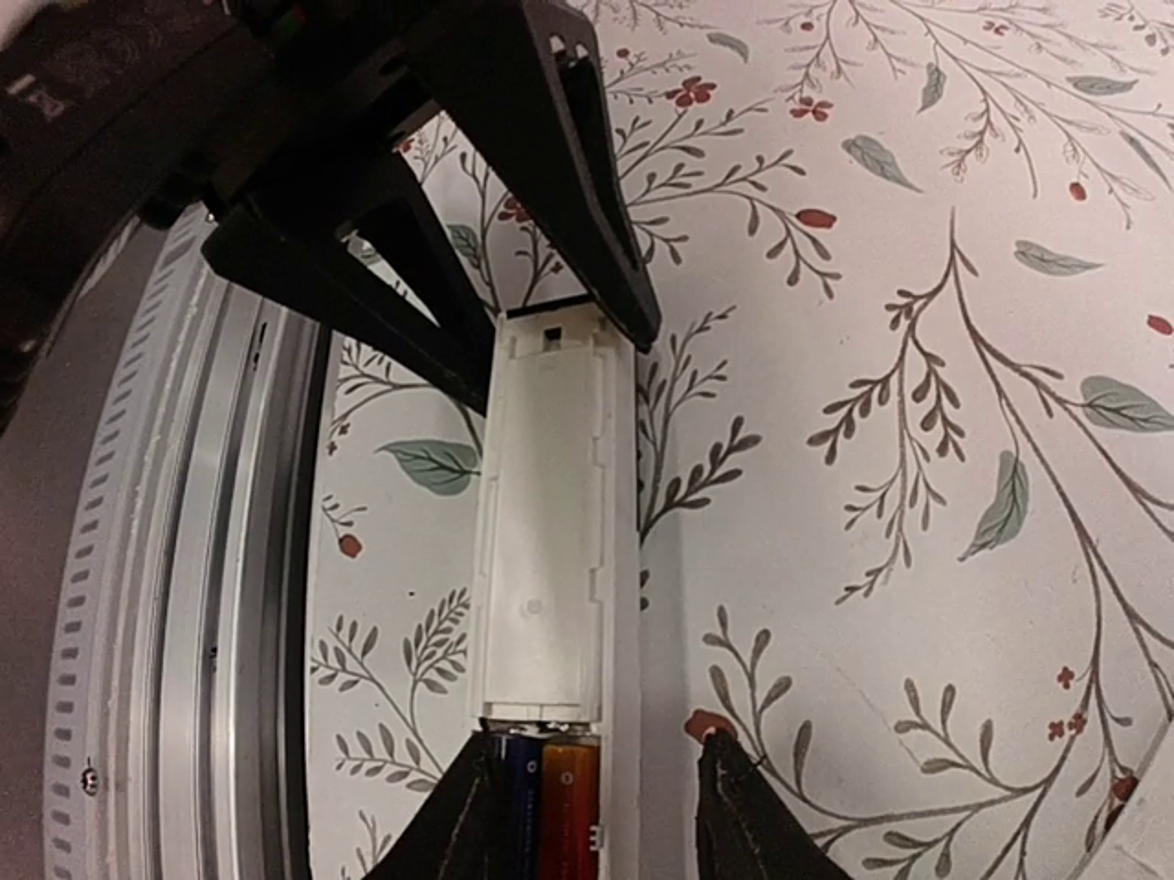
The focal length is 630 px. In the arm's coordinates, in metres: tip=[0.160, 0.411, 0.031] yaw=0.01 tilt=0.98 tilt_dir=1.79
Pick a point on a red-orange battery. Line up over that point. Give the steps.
Red-orange battery: pixel (569, 857)
Spot straight below the gripper: (601, 755)
Gap right in the picture ≈ -0.006 m
Gap up in the picture ≈ -0.018 m
Picture right, in the arm's axes = (cos(yaw), sin(yaw)) = (cos(0.01), sin(0.01)) = (1.000, 0.010)
Picture up, in the arm's axes = (-sin(yaw), cos(yaw)) = (-0.010, 1.000)
Move = gap right × picture right + gap up × picture up = -0.006 × (1.000, 0.010) + (-0.018) × (-0.010, 1.000) = (-0.006, -0.018) m
Goal = tip + move = (0.160, 0.411) + (-0.006, -0.018) = (0.154, 0.393) m
Length of the move = √((-0.006)² + (-0.018)²) = 0.019 m
Lined up already (within 0.02 m)? 0.019 < 0.02, so yes
